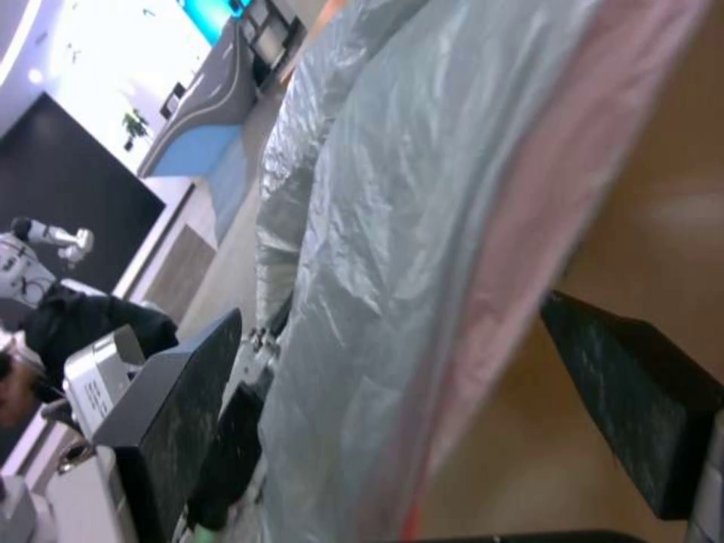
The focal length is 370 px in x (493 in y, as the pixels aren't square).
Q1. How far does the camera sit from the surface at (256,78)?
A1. 5.14 m

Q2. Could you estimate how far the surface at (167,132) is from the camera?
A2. 4.61 m

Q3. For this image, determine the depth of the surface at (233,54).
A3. 4.65 m

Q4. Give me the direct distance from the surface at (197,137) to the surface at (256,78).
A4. 1.05 m

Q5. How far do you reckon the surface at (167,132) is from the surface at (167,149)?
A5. 0.23 m

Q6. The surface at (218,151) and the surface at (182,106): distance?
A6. 0.60 m

